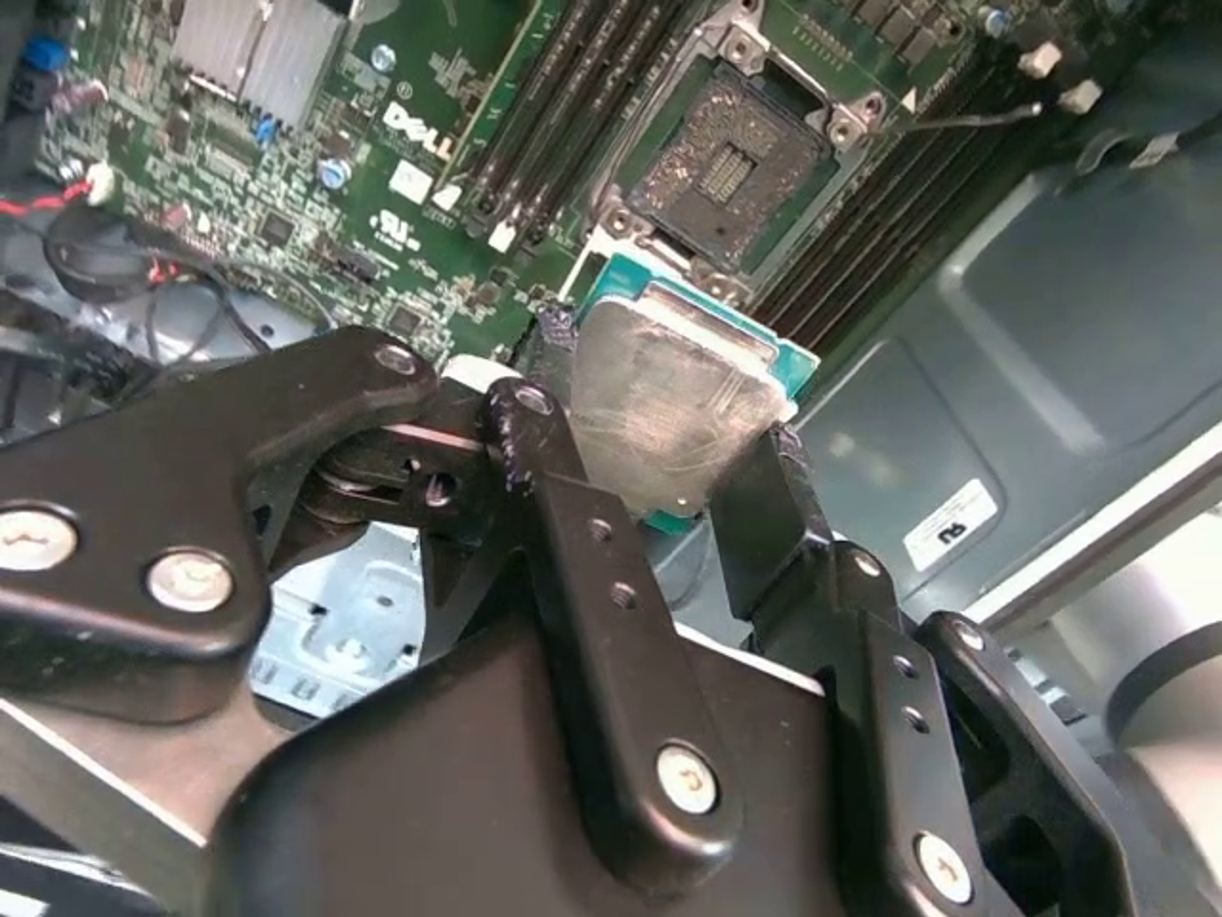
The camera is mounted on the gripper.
### Viewed upside down, would the cpu look lower in the photo than the empty socket?
No

### Suppose the empty socket and the cpu traded spots. Would the empty socket then be nearer the camera than the cpu?
Yes

